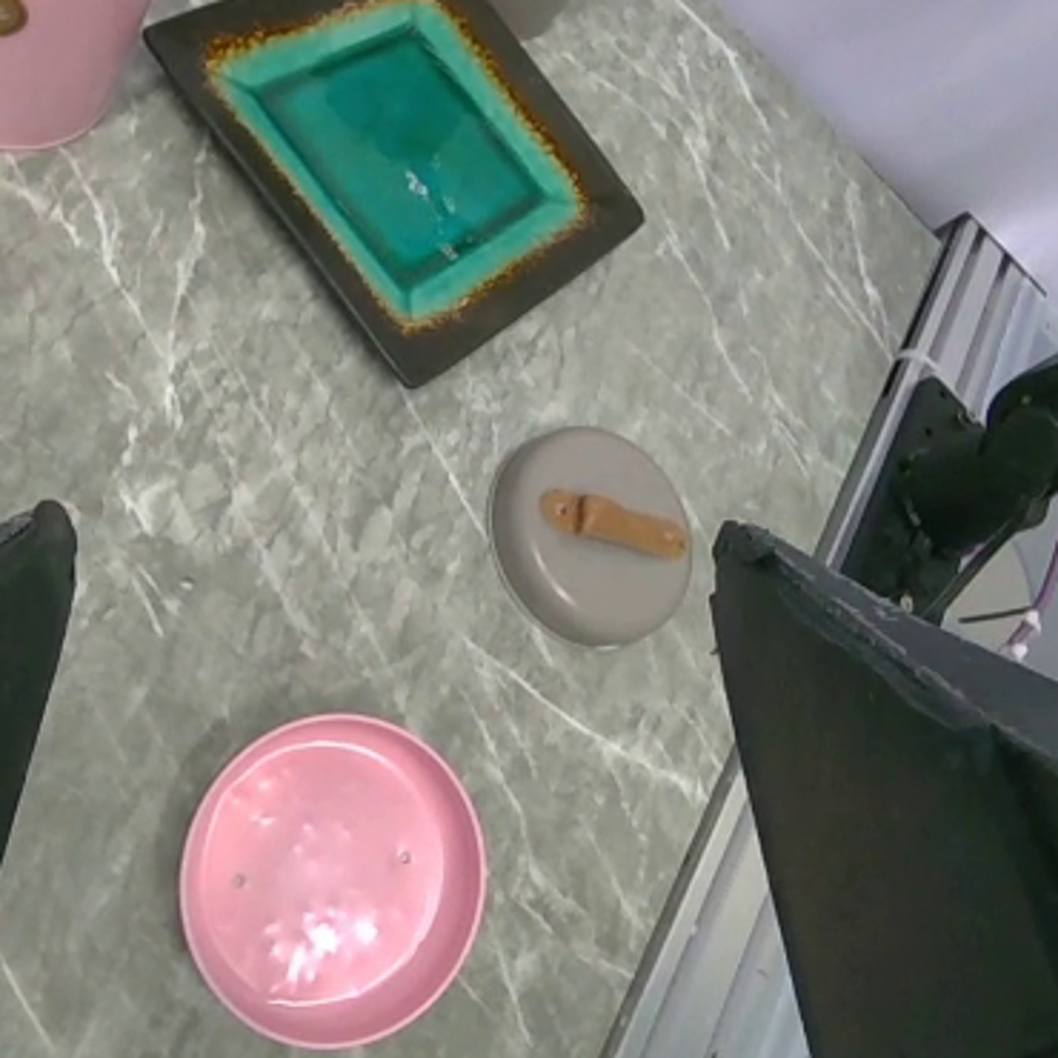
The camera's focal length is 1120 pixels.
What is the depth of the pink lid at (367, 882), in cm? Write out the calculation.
Real span ~ 11.2 cm
Edges: (181, 882), (484, 882)
Apparent span = 484 - 181 = 303 px
Distance from the camera = focal length * real span / apparent span = 1120 * 11.2 / 303 = 41.4 cm
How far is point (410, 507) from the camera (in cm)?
51.0
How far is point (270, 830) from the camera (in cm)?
41.5
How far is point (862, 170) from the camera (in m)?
0.812
